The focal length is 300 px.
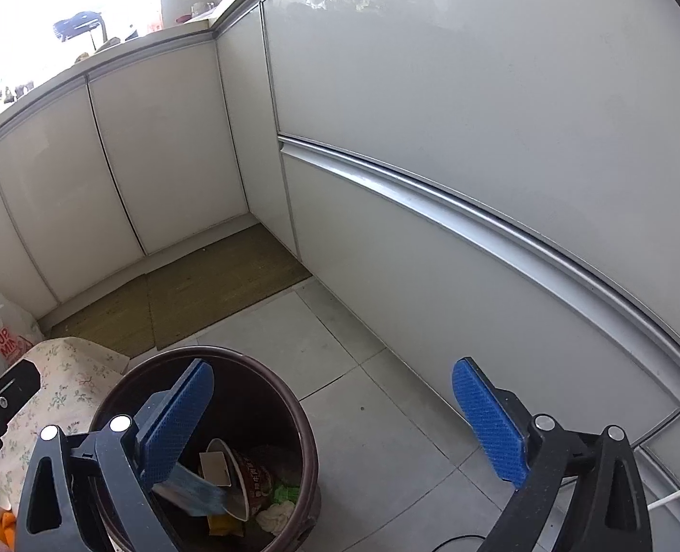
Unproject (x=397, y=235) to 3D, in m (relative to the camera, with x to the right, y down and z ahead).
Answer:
(0.073, -0.052, 0.369)

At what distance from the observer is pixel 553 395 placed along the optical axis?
0.229m

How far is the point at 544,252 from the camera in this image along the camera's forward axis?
0.197 metres

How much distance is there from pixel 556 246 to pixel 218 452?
46.7 cm

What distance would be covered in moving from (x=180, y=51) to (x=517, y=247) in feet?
3.083

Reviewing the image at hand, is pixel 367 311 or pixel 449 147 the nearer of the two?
pixel 449 147

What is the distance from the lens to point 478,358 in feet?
1.055

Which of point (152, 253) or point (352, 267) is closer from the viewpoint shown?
point (352, 267)

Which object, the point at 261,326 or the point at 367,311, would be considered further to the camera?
the point at 261,326

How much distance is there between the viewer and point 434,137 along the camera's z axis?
0.251 m

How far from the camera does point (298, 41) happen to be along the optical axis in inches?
13.46

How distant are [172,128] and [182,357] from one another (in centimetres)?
73.7

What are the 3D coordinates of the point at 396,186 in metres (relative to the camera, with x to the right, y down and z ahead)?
(0.067, -0.105, 0.333)

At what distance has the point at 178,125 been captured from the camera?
0.701 metres

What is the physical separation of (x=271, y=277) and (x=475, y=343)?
2.087 ft

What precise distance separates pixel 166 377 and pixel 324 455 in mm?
309

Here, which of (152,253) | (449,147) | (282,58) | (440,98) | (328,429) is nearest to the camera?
(440,98)

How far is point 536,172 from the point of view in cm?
18.0

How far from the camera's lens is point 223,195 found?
3.001 feet

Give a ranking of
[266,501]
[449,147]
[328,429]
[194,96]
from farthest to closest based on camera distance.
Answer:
[194,96] > [328,429] > [266,501] > [449,147]

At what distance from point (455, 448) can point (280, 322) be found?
0.487 m

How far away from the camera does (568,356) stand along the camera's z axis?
20.5cm

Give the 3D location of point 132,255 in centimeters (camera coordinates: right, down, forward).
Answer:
(-69.3, -7.1, 81.2)
